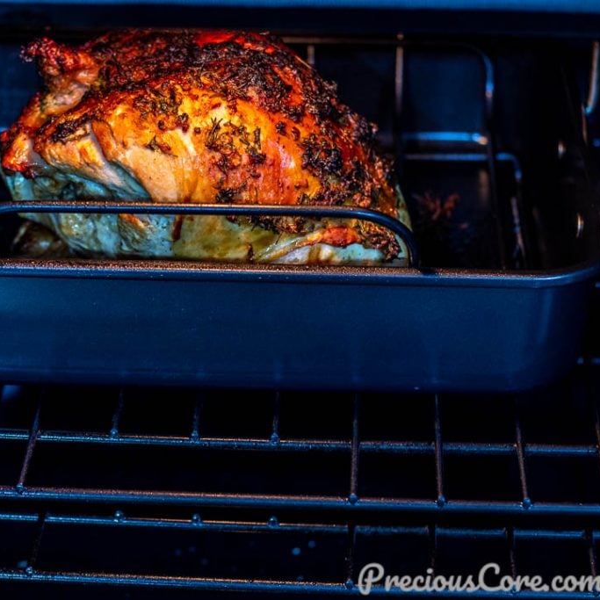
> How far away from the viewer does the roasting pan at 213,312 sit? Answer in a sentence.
Seen from the camera, the roasting pan at 213,312 lies at a depth of 73.2 cm.
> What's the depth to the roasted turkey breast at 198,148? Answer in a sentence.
The estimated depth of the roasted turkey breast at 198,148 from the camera is 75.8 cm.
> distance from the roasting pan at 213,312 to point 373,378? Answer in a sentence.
A straight line from the roasting pan at 213,312 to point 373,378 would be 8.9 cm long.
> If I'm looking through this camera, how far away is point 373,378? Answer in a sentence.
Judging by eye, point 373,378 is 75.9 cm from the camera.
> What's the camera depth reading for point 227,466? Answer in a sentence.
The z-distance from the camera to point 227,466 is 82.2 cm.
